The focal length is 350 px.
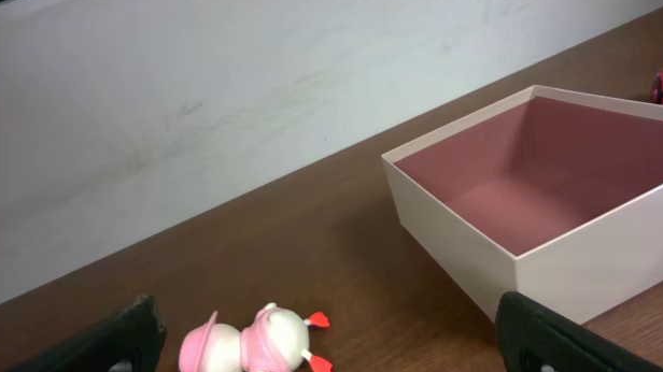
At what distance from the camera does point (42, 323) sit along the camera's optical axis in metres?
0.49

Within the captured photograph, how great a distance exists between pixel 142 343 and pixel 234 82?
525 mm

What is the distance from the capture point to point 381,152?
1.926 feet

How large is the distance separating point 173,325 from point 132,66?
14.63 inches

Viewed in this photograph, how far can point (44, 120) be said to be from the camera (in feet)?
1.66

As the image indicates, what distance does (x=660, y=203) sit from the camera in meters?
0.23

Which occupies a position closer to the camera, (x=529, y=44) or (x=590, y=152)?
(x=590, y=152)

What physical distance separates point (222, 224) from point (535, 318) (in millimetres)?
534

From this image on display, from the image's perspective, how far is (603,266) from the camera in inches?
9.49

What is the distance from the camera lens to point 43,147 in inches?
20.45

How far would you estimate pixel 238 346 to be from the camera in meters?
0.28

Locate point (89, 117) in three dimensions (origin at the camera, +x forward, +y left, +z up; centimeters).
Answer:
(52.0, 36.1, 10.2)

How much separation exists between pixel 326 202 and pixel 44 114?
16.84 inches

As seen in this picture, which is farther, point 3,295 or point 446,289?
point 3,295

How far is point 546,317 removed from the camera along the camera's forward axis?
7.6 cm

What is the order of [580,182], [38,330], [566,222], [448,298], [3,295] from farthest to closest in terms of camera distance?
[3,295] > [38,330] > [580,182] > [566,222] > [448,298]

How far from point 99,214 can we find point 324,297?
44.6 cm

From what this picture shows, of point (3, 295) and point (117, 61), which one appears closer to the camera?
point (117, 61)

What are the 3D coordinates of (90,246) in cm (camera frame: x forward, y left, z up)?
(59.3, 41.1, -10.4)

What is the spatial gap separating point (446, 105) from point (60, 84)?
2.063ft

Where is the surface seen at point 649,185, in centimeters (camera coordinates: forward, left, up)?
(28.4, -26.3, 0.0)

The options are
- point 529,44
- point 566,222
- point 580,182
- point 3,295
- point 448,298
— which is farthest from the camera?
point 529,44

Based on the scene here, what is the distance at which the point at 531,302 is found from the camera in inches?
3.25
